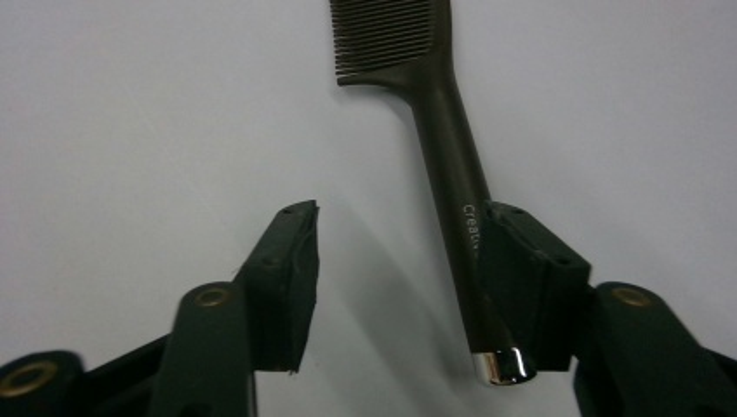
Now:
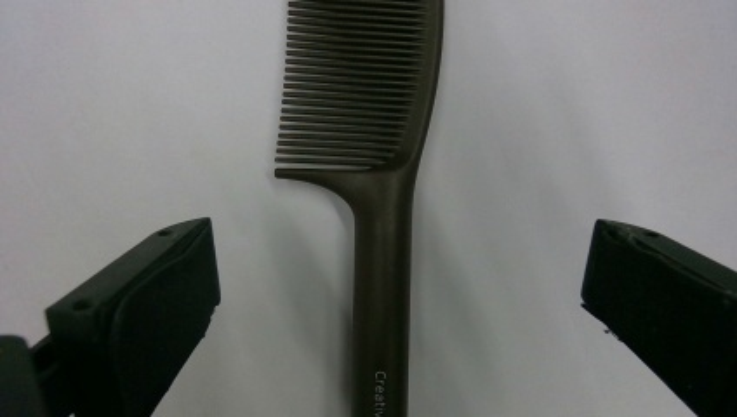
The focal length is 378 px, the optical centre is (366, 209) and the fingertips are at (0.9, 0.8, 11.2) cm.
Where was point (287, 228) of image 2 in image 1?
[354, 132]
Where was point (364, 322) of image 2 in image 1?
[441, 175]
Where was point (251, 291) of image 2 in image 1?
[333, 187]
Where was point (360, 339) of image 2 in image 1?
[437, 188]
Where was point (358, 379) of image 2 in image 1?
[448, 223]
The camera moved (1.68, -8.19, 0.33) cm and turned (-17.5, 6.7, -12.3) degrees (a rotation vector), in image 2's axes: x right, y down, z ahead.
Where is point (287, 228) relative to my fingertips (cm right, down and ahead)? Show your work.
In image 1: (354, 132)
Lens distortion: small
With the camera's turn undone = (354, 132) rotated by (17.5, -6.7, 12.3) degrees = (338, -7)
Shift in y = -7 - 228 = -235 px
Pixels from centre = -7 - 209 = -216 px
Depth = (focal length * move down - pixels from centre * move ahead) / shift = (378 * (-8.19) - (-216) * 0.33) / (-235) = (-3095.82 - (-71.28)) / (-235) = -3024.54 / (-235) = 12.9 cm
Right of the camera = (x - centre x) * depth / focal length = (287 - 366) * 12.9 / 378 = -2.7 cm
Down from the camera = (y - centre y) * depth / focal length = (228 - 209) * 12.9 / 378 = 0.6 cm
Offset = (right, down, depth) - fingertips = (-2.7, 0.6, 12.9) - (0.9, 0.8, 11.2) = (-3.6, -0.2, 1.7) cm
Would the fingertips close on that exact spot? no
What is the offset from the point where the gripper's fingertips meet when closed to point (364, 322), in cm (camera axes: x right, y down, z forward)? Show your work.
In image 1: (441, 175)
Lens distortion: small
With the camera's turn undone = (441, 175) rotated by (17.5, -6.7, 12.3) degrees = (418, 68)
Shift in y = 68 - 322 = -254 px
Pixels from centre = 68 - 209 = -141 px
Depth = (focal length * move down - pixels from centre * move ahead) / shift = (378 * (-8.19) - (-141) * 0.33) / (-254) = (-3095.82 - (-46.53)) / (-254) = -3049.29 / (-254) = 12.0 cm
Right of the camera = (x - centre x) * depth / focal length = (364 - 366) * 12.0 / 378 = -0.1 cm
Down from the camera = (y - centre y) * depth / focal length = (322 - 209) * 12.0 / 378 = 3.6 cm
Offset = (right, down, depth) - fingertips = (-0.1, 3.6, 12.0) - (0.9, 0.8, 11.2) = (-1.0, 2.8, 0.8) cm
Would the fingertips close on that exact spot? no
